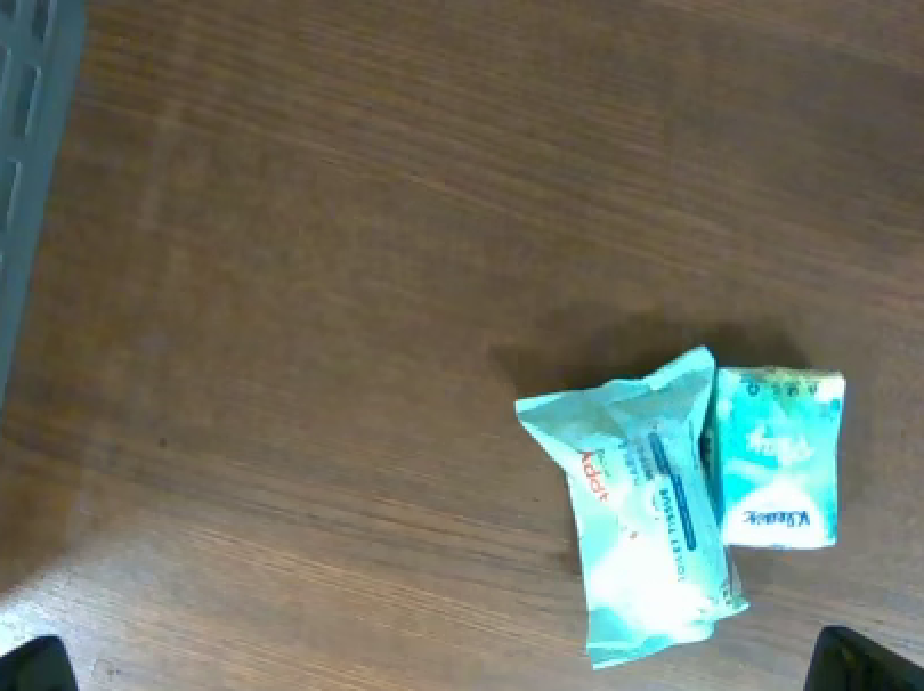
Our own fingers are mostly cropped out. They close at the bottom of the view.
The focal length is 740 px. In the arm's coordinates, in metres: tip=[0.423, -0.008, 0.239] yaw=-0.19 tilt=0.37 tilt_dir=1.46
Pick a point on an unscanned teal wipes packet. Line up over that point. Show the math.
Unscanned teal wipes packet: pixel (619, 429)
Spot straight below the gripper: (463, 438)
Offset right in the picture: about 0.066 m
Offset up in the picture: about 0.009 m
Picture right, in the arm's axes = (cos(yaw), sin(yaw)) = (cos(-0.19), sin(-0.19)) = (0.982, -0.189)
Picture up, in the arm's axes = (-sin(yaw), cos(yaw)) = (0.189, 0.982)
Move = offset right * picture right + offset up * picture up = 0.066 * (0.982, -0.189) + 0.009 * (0.189, 0.982) = (0.067, -0.004) m
Target = tip + move = (0.423, -0.008) + (0.067, -0.004) = (0.490, -0.012) m
Length of the move = sqrt(0.067^2 + (-0.004)^2) = 0.067 m
Lined up to begin with (within 0.02 m)? 0.067 >= 0.02, so no
